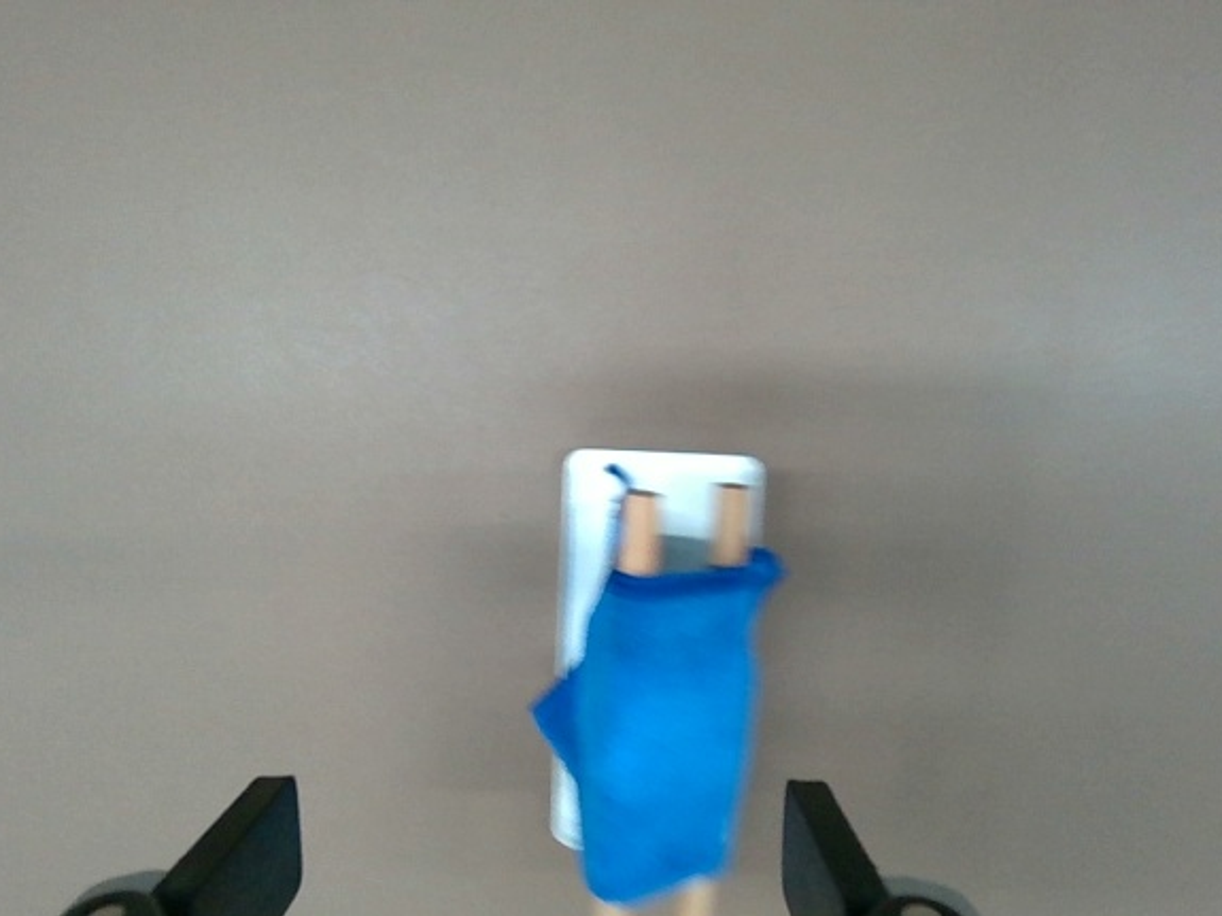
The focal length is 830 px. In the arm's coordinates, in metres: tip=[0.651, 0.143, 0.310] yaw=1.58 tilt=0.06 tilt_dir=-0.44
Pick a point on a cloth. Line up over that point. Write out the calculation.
Cloth: at (651, 721)
Spot straight below the gripper: (588, 552)
Offset right in the picture ≈ 0.030 m
Offset up in the picture ≈ -0.053 m
Picture right, in the arm's axes = (cos(yaw), sin(yaw)) = (cos(1.58), sin(1.58)) = (-0.009, 1.000)
Picture up, in the arm's axes = (-sin(yaw), cos(yaw)) = (-1.000, -0.009)
Move = offset right × picture right + offset up × picture up = 0.030 × (-0.009, 1.000) + (-0.053) × (-1.000, -0.009) = (0.053, 0.030) m
New position = tip + move = (0.651, 0.143) + (0.053, 0.030) = (0.704, 0.173) m
Distance to move = √(0.053² + 0.030²) = 0.061 m
Lined up to begin with (within 0.02 m)? 0.061 ≥ 0.02, so no
